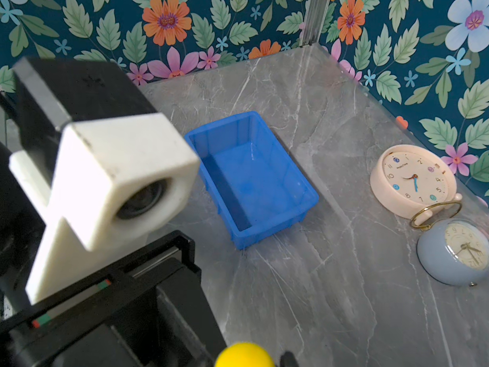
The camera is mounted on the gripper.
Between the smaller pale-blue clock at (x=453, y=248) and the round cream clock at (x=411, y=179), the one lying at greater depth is the round cream clock.
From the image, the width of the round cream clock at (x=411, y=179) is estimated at 5 in.
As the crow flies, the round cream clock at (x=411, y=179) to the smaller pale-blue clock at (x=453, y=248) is 5 in.
